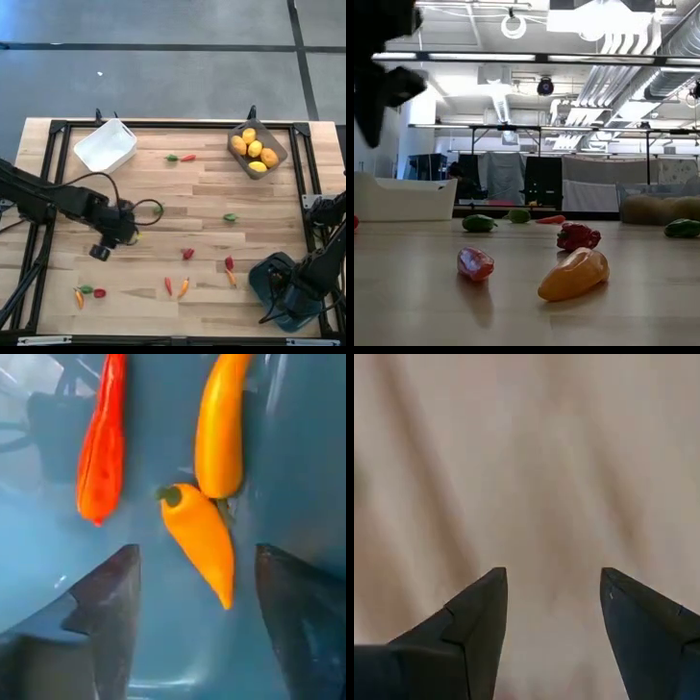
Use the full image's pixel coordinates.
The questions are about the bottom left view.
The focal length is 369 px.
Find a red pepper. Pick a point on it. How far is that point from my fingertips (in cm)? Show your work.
Where the fingertips would meet: at (204, 559), depth ≈ 10.9 cm
Red pepper: at (102, 435), depth ≈ 11.3 cm
Ahead = object depth − fingertip depth = 11.3 − 10.9 = 0.4 cm
Right of the fingertips ≈ -3.1 cm
Down from the fingertips ≈ -3.8 cm
Straight-line distance = √(ahead² + right² + down²) = √(0.4² + (-3.1)² + (-3.8)²) = 4.9 cm
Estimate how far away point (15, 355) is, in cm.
11.2
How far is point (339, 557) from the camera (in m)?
0.09
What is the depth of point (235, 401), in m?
0.10
